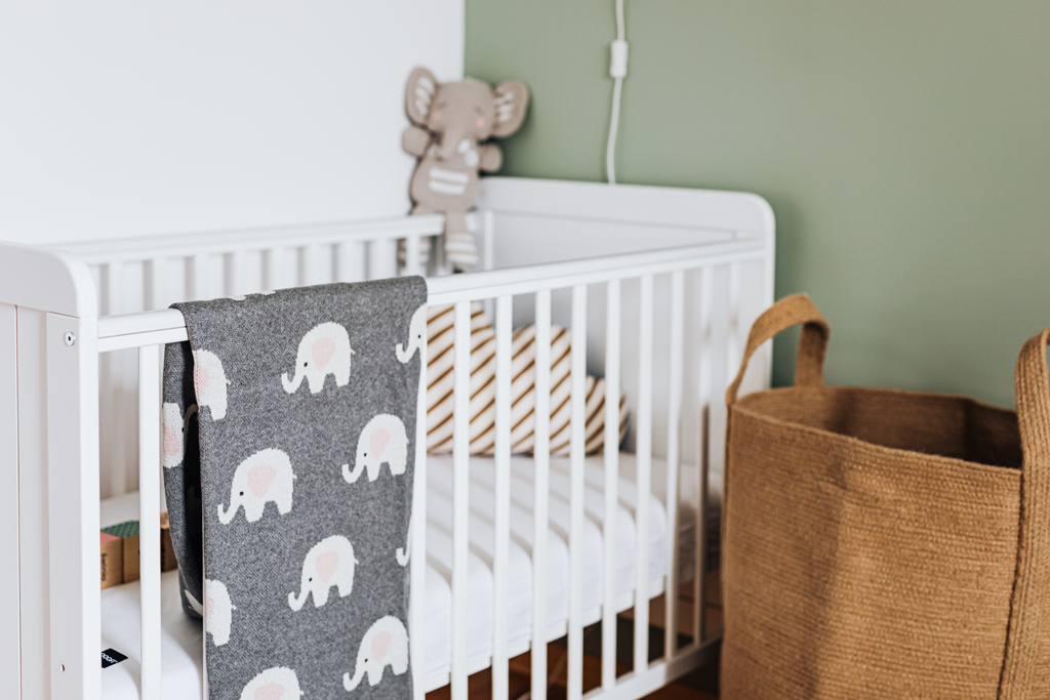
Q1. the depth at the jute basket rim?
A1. About 2.00 m.

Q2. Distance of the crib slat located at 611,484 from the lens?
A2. About 2.20 m from the camera.

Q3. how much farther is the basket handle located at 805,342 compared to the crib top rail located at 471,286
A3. Approximately 0.37 m.

